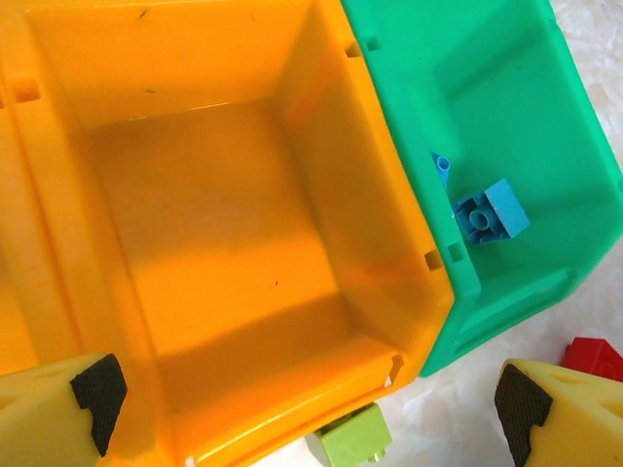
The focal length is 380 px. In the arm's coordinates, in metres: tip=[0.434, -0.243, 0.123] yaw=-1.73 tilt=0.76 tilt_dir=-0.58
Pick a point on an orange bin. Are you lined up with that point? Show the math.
Orange bin: pixel (224, 224)
Spot straight below the gripper: (232, 350)
Gap right in the picture ≈ -0.007 m
Gap up in the picture ≈ 0.063 m
Picture right, in the arm's axes = (cos(yaw), sin(yaw)) = (cos(-1.73), sin(-1.73)) = (-0.159, -0.987)
Picture up, in the arm's axes = (-sin(yaw), cos(yaw)) = (0.987, -0.159)
Move = gap right × picture right + gap up × picture up = -0.007 × (-0.159, -0.987) + 0.063 × (0.987, -0.159) = (0.063, -0.003) m
Goal = tip + move = (0.434, -0.243) + (0.063, -0.003) = (0.497, -0.246) m
Length of the move = √(0.063² + (-0.003)²) = 0.063 m
Lined up (within 0.02 m)? 0.063 ≥ 0.02, so no
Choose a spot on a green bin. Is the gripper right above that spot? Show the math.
Green bin: pixel (507, 117)
Spot straight below the gripper: (232, 350)
Gap right in the picture ≈ 0.147 m
Gap up in the picture ≈ 0.132 m
Picture right, in the arm's axes = (cos(yaw), sin(yaw)) = (cos(-1.73), sin(-1.73)) = (-0.159, -0.987)
Picture up, in the arm's axes = (-sin(yaw), cos(yaw)) = (0.987, -0.159)
Move = gap right × picture right + gap up × picture up = 0.147 × (-0.159, -0.987) + 0.132 × (0.987, -0.159) = (0.107, -0.166) m
Goal = tip + move = (0.434, -0.243) + (0.107, -0.166) = (0.541, -0.409) m
Length of the move = √(0.107² + (-0.166)²) = 0.197 m
Lined up (within 0.02 m)? 0.197 ≥ 0.02, so no
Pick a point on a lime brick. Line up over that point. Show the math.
Lime brick: pixel (352, 441)
Spot straight below the gripper: (232, 350)
Gap right in the picture ≈ 0.051 m
Gap up in the picture ≈ -0.038 m
Picture right, in the arm's axes = (cos(yaw), sin(yaw)) = (cos(-1.73), sin(-1.73)) = (-0.159, -0.987)
Picture up, in the arm's axes = (-sin(yaw), cos(yaw)) = (0.987, -0.159)
Move = gap right × picture right + gap up × picture up = 0.051 × (-0.159, -0.987) + (-0.038) × (0.987, -0.159) = (-0.046, -0.044) m
Goal = tip + move = (0.434, -0.243) + (-0.046, -0.044) = (0.388, -0.287) m
Length of the move = √((-0.046)² + (-0.044)²) = 0.064 m
Already lined up (within 0.02 m)? 0.064 ≥ 0.02, so no
